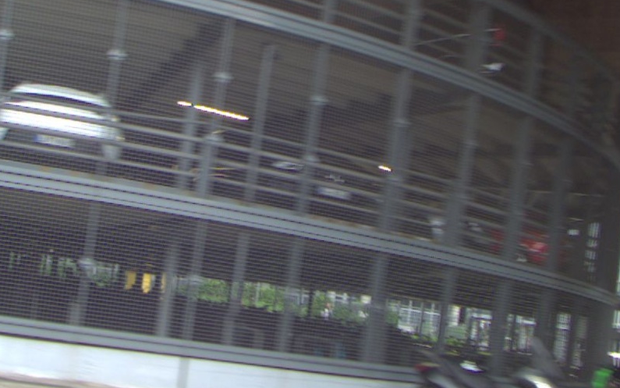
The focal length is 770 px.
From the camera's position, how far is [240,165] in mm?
10591

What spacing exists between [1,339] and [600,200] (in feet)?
37.9

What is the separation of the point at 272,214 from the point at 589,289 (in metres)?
7.79

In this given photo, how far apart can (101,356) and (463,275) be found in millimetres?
7556

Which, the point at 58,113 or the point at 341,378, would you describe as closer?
the point at 58,113

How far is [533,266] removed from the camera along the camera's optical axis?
13886 mm

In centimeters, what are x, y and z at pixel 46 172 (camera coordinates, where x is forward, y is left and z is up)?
(956, 338, 28)

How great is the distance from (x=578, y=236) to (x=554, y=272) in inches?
51.4

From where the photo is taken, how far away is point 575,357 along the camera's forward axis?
599 inches

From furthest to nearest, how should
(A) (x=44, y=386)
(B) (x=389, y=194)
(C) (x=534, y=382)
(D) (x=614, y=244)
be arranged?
1. (D) (x=614, y=244)
2. (B) (x=389, y=194)
3. (C) (x=534, y=382)
4. (A) (x=44, y=386)

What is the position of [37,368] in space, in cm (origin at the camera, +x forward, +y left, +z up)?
(905, 338, -208)

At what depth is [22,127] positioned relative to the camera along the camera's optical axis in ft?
31.4

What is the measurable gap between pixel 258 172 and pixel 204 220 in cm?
104

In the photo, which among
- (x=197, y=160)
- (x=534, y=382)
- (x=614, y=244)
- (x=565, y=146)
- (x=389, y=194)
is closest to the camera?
(x=534, y=382)

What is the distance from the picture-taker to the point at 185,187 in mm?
11217

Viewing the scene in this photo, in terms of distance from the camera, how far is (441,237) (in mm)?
12381

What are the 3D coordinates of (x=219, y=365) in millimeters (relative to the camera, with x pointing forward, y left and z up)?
(10015, 1193, -2175)

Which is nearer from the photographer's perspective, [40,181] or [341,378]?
[40,181]

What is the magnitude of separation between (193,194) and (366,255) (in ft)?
12.3

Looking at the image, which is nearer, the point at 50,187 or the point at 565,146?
the point at 50,187

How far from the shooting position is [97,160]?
9.75 metres

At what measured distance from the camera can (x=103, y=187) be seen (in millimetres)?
9538

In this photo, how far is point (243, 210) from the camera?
33.8ft
